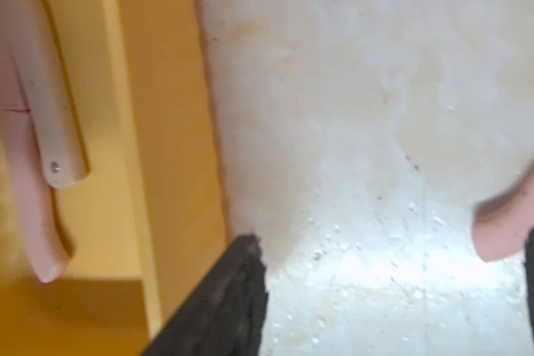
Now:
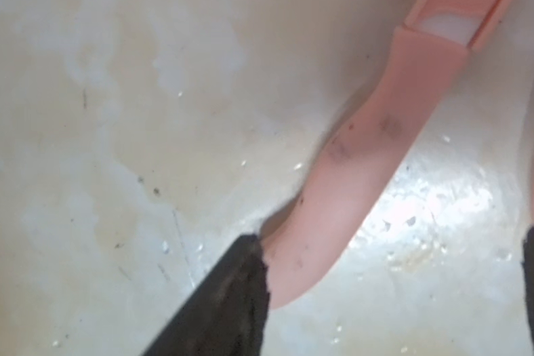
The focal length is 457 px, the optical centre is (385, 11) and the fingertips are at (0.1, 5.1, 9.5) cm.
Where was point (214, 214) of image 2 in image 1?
[452, 191]
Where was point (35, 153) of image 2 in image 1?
[342, 125]
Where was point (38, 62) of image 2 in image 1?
[362, 69]
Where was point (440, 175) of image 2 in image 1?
out of view
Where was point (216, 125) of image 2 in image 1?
[468, 134]
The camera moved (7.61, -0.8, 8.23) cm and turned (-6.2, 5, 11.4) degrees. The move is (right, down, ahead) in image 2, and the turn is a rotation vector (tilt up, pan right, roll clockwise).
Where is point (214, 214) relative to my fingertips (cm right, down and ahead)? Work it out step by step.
In image 1: (452, 191)
Lens distortion: small
Without the rotation = (452, 191) rotated by (6.2, -5, -11.4) degrees = (438, 123)
Parallax in x = 438 - 214 = 224 px
Pixels from centre = 438 - 385 = 53 px
Depth = (focal length * move right - pixels from centre * move ahead) / parallax = (457 * 7.61 - 53 * 8.23) / 224 = (3477.77 - 436.19) / 224 = 3041.58 / 224 = 13.6 cm
Right of the camera ~ -5.1 cm
Down from the camera ~ 5.6 cm
Offset = (right, down, depth) - fingertips = (-5.1, 5.6, 13.6) - (0.1, 5.1, 9.5) = (-5.2, 0.5, 4.1) cm
Would the fingertips close on that exact spot? no
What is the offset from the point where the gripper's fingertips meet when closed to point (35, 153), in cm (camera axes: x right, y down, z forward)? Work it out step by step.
In image 1: (342, 125)
Lens distortion: small
Without the rotation = (342, 125) rotated by (6.2, -5, -11.4) degrees = (321, 85)
Parallax in x = 321 - 35 = 286 px
Pixels from centre = 321 - 385 = -64 px
Depth = (focal length * move right - pixels from centre * move ahead) / parallax = (457 * 7.61 - (-64) * 8.23) / 286 = (3477.77 - (-526.72)) / 286 = 4004.49 / 286 = 14.0 cm
Right of the camera ~ -10.8 cm
Down from the camera ~ 4.1 cm
Offset = (right, down, depth) - fingertips = (-10.8, 4.1, 14.0) - (0.1, 5.1, 9.5) = (-10.9, -1.0, 4.5) cm
Would the fingertips close on that exact spot? no
